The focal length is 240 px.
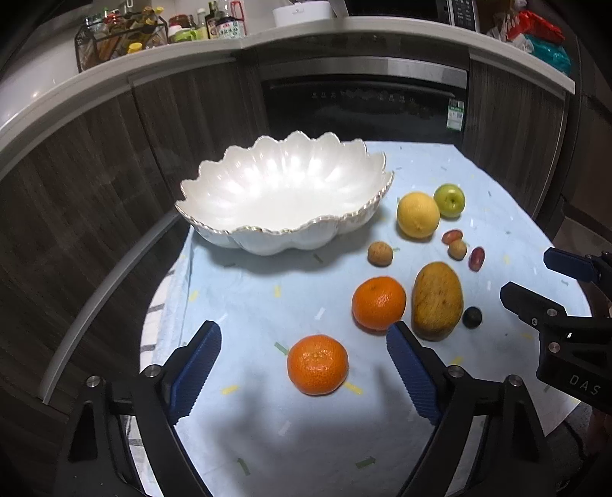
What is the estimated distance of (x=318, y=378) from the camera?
143 mm

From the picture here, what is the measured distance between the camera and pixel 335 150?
36.3cm

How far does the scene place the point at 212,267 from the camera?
265mm

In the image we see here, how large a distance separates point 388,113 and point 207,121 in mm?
474

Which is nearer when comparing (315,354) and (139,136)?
(315,354)

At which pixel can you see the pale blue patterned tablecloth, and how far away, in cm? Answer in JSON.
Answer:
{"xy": [267, 440], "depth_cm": 13.6}

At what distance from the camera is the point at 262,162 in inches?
15.03

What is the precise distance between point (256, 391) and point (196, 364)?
10.8cm

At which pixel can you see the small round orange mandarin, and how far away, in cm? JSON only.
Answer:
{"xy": [317, 364], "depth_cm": 14.7}

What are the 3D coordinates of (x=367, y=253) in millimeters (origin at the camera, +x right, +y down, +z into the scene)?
(72, -7, 257)

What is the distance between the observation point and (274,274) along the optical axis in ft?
0.819

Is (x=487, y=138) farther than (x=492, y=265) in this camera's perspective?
Yes

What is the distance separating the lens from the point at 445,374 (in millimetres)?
65

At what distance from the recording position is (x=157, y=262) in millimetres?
479

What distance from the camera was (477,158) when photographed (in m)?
0.469

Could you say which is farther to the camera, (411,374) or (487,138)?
(487,138)

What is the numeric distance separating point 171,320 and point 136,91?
450mm

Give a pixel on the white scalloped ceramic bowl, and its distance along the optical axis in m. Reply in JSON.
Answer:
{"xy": [284, 233], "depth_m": 0.204}

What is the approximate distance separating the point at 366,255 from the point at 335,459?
20.4cm

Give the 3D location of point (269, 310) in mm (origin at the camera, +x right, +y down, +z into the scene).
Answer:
(-32, 48, 218)
